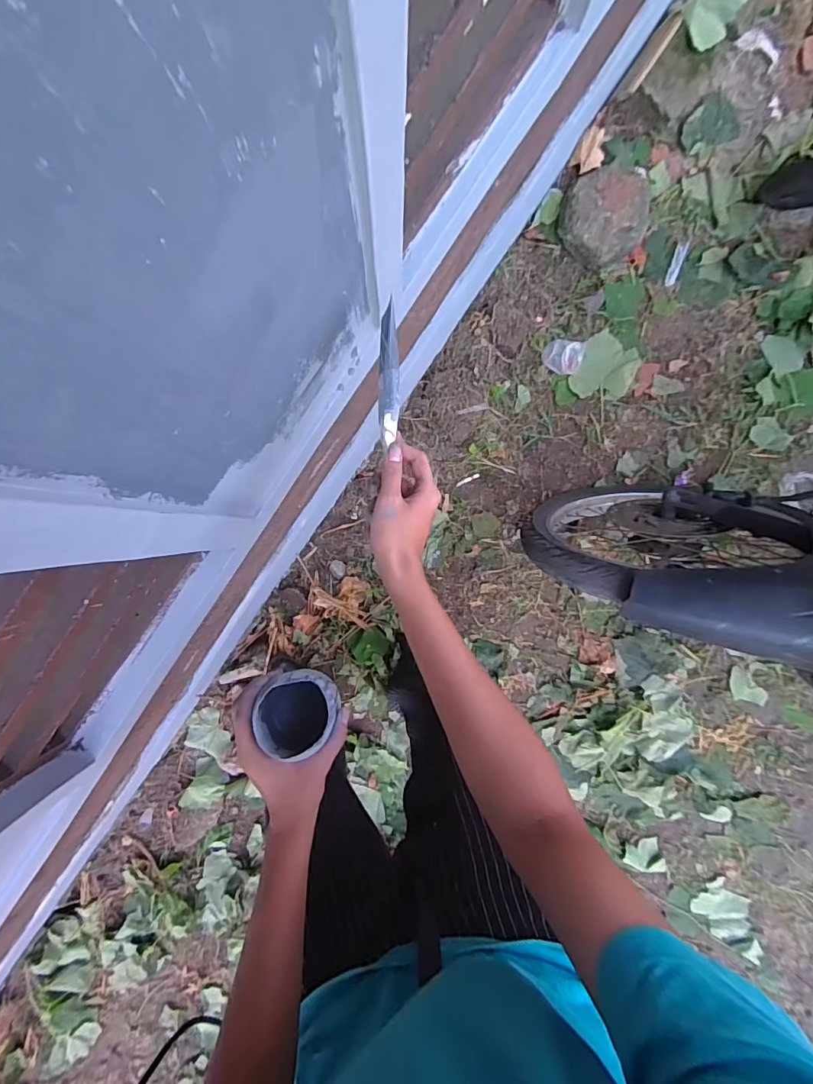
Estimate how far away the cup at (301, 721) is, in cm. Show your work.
Edge pixels: (296, 669), (296, 762)
True size ≈ 9.5 cm
Size in pixels = 762 − 669 = 93 px
Focal length ≈ 470 px
Distance = focal length × true size ÷ size in pixels = 470 × 9.5 ÷ 93 = 48.0 cm
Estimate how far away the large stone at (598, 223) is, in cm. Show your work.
Edge pixels: (604, 165), (604, 268)
True size ≈ 24.2 cm
Size in pixels = 268 − 165 = 103 px
Distance = focal length × true size ÷ size in pixels = 470 × 24.2 ÷ 103 = 110.4 cm
